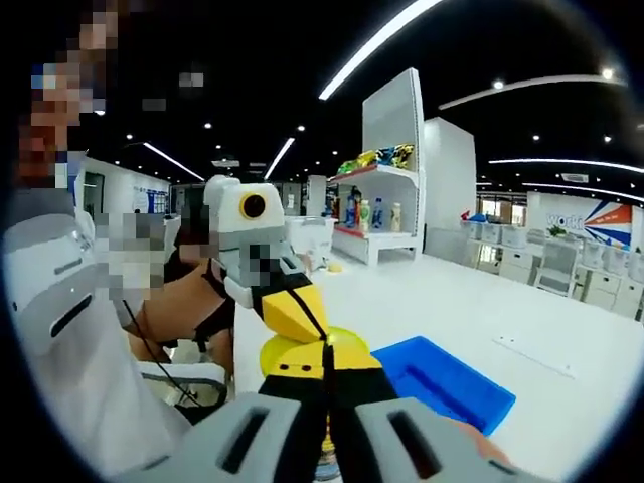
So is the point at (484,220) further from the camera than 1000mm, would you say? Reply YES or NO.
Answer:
YES
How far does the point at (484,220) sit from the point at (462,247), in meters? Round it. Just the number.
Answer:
0.45
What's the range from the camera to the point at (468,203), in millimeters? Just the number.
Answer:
2796
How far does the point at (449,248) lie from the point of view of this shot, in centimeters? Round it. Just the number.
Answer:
234
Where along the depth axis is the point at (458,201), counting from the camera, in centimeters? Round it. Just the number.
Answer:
268
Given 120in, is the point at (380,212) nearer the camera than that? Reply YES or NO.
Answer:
YES
